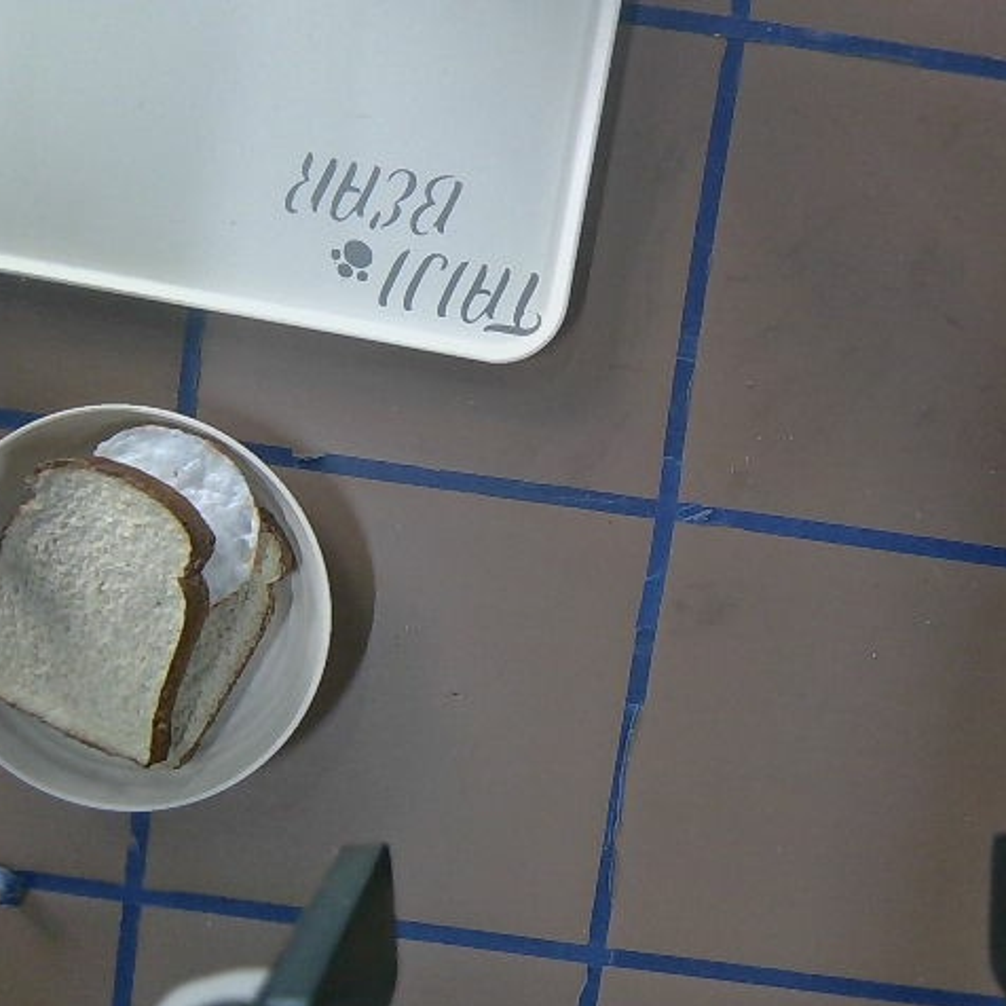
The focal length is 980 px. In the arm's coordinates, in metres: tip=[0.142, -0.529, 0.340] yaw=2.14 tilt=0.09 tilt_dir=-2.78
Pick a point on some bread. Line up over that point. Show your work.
Bread: at (94, 603)
Where the gripper would land: (627, 604)
Gap right in the picture: about -0.252 m
Gap up in the picture: about 0.011 m
Picture right, in the arm's axes = (cos(yaw), sin(yaw)) = (cos(2.14), sin(2.14)) = (-0.539, 0.842)
Picture up, in the arm's axes = (-sin(yaw), cos(yaw)) = (-0.842, -0.539)
Move = gap right * picture right + gap up * picture up = -0.252 * (-0.539, 0.842) + 0.011 * (-0.842, -0.539) = (0.127, -0.218) m
Goal = tip + move = (0.142, -0.529) + (0.127, -0.218) = (0.269, -0.747) m
Distance to move = sqrt(0.127^2 + (-0.218)^2) = 0.252 m
Lined up already (within 0.02 m)? 0.252 >= 0.02, so no
